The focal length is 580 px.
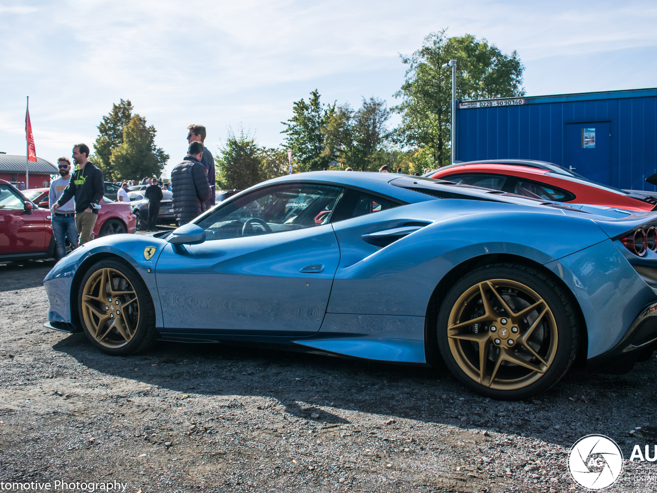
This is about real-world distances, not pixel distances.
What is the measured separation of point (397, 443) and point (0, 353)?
3024 millimetres

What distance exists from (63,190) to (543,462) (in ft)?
25.5

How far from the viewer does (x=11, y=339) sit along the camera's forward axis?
4453 mm

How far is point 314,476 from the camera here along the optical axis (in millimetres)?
2132

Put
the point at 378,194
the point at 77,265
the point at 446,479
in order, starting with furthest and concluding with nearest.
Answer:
the point at 77,265 → the point at 378,194 → the point at 446,479

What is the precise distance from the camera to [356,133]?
48.4 metres

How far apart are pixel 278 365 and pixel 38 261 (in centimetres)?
871

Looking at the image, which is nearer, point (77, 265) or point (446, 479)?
point (446, 479)

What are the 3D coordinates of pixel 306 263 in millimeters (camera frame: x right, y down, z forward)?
(-122, 91, 3190)

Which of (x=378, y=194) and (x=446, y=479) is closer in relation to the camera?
(x=446, y=479)

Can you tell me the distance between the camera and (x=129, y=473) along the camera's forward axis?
218 cm

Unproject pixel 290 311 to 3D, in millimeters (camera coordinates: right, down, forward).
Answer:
(-208, 359, 3222)

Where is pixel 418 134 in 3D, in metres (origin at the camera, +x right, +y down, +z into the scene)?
(7.34, -9.17, 47.43)

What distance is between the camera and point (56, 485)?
2.10m

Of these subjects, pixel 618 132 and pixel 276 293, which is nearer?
pixel 276 293

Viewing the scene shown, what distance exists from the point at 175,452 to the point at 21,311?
403 cm

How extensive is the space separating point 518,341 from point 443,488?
95 cm

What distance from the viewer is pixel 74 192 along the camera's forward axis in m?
7.71

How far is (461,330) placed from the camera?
9.44 ft

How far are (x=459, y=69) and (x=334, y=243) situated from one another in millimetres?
50179

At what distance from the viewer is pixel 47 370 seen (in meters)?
3.60

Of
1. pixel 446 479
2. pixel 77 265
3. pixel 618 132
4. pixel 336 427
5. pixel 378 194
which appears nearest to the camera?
pixel 446 479

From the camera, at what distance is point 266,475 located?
2146mm
